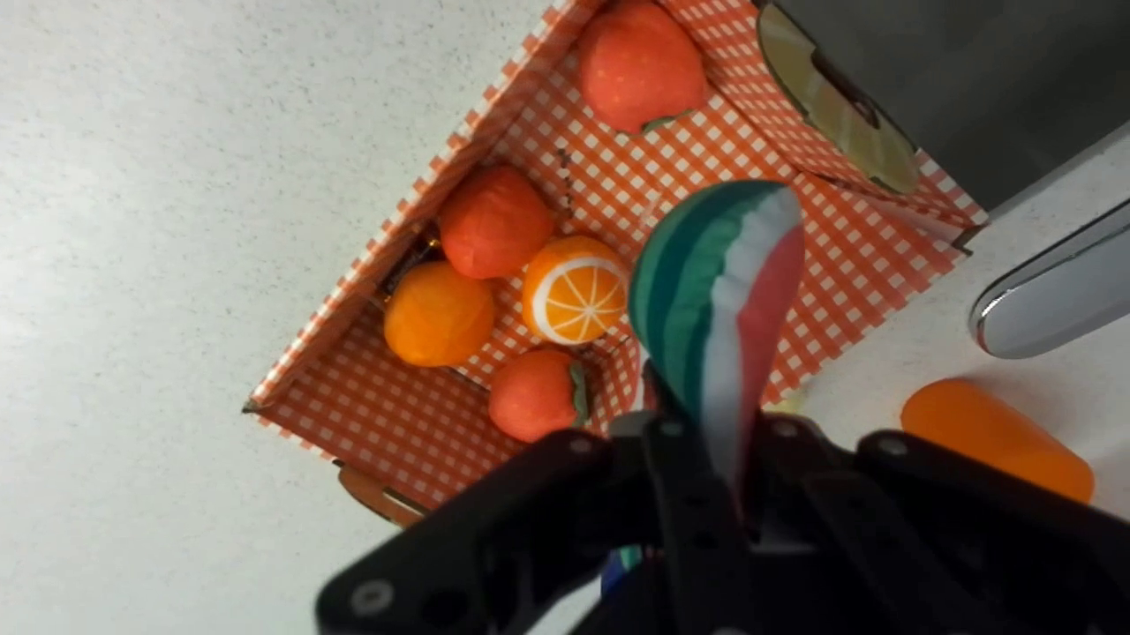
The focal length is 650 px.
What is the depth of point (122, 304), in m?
0.377
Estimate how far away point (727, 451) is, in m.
0.132
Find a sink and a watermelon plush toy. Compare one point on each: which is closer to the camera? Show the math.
Sink: at (988, 79), depth ≈ 31.9 cm
Watermelon plush toy: at (720, 291), depth ≈ 13.4 cm
Depths: 13.4 < 31.9
Answer: watermelon plush toy
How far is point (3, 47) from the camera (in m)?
0.306
